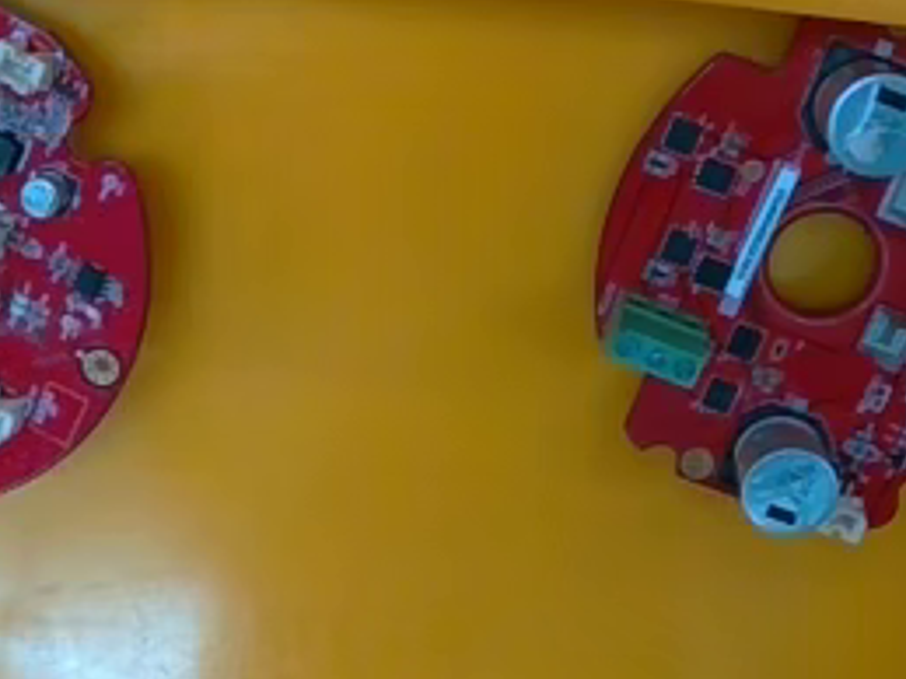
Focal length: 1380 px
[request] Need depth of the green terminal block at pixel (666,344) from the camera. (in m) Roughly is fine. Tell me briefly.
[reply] Roughly 0.23 m from the viewpoint.
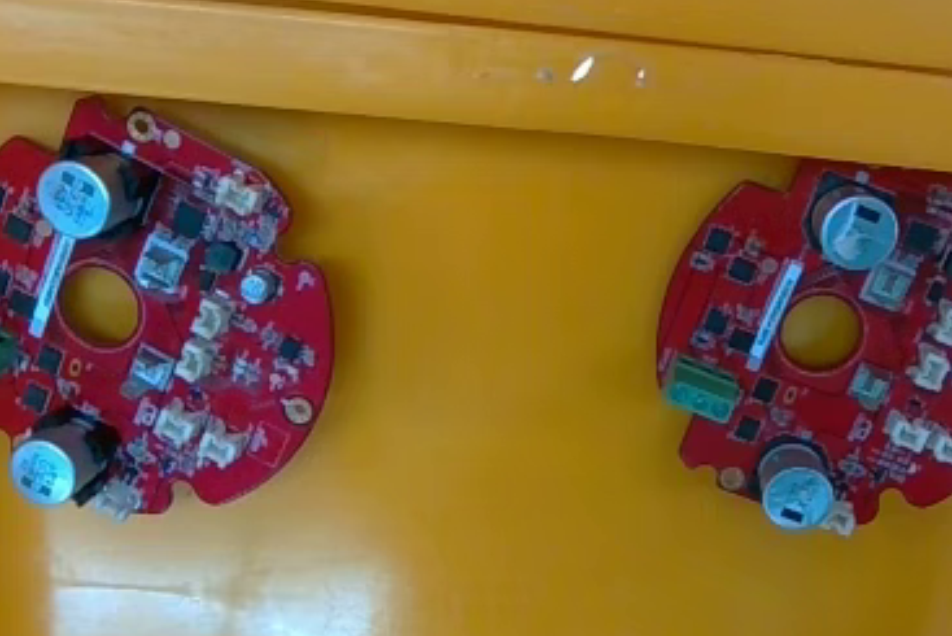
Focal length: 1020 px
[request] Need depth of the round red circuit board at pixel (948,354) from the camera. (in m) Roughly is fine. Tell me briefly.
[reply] Roughly 0.24 m from the viewpoint.
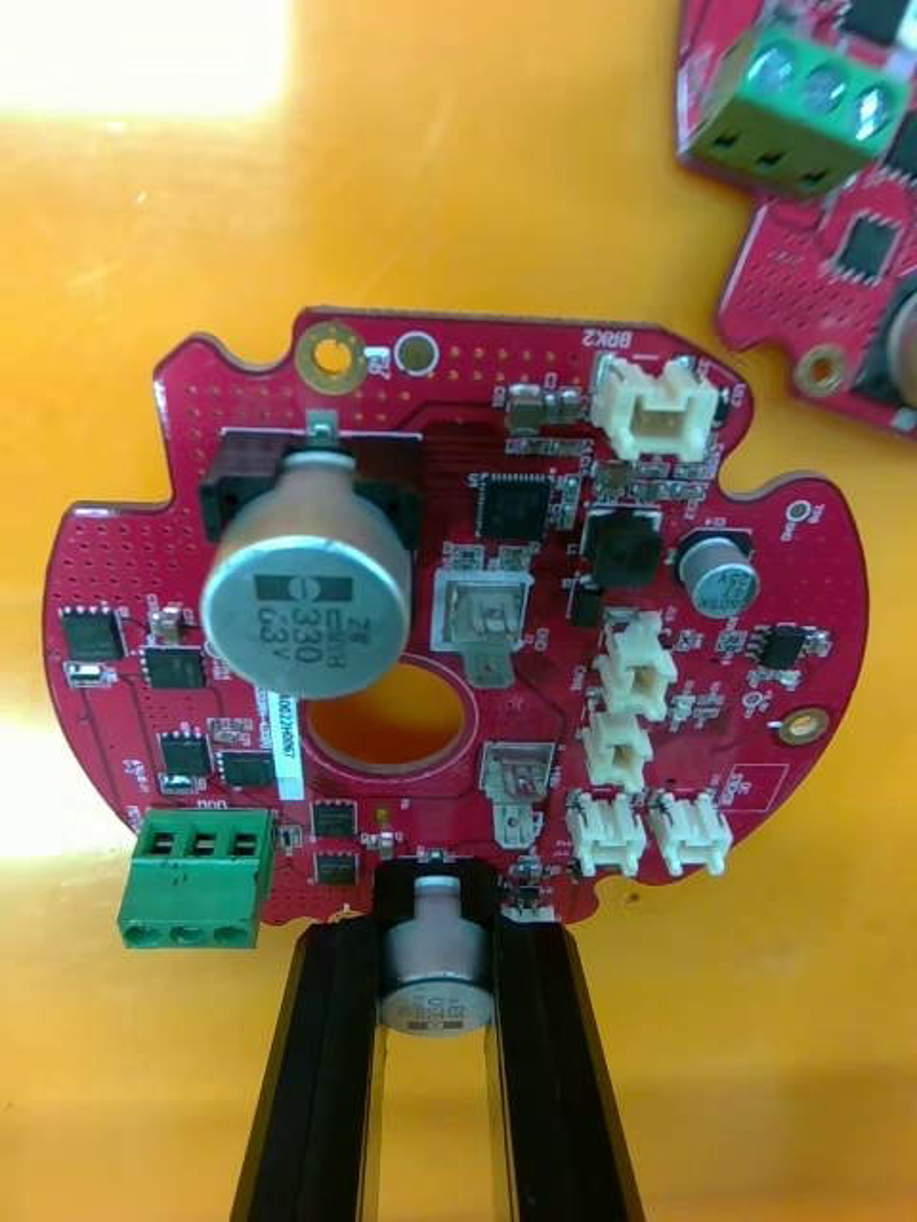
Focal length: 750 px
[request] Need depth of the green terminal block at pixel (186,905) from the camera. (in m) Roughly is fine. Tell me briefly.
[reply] Roughly 0.10 m from the viewpoint.
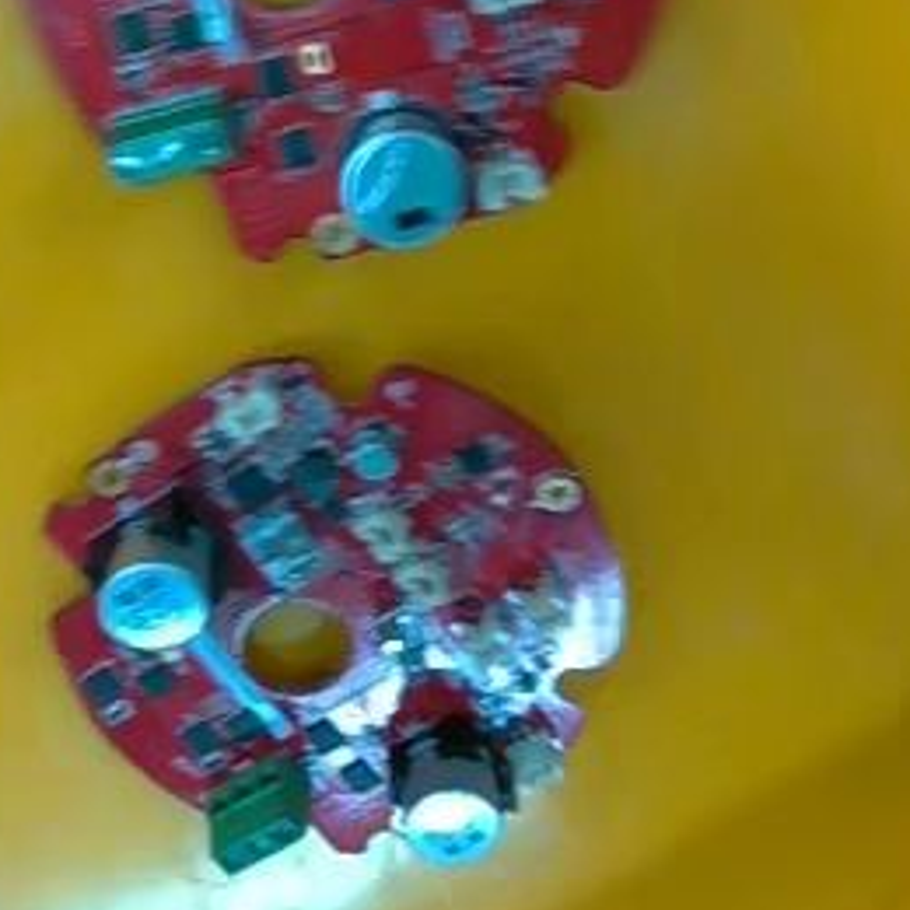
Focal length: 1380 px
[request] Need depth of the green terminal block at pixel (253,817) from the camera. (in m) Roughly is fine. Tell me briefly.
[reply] Roughly 0.23 m from the viewpoint.
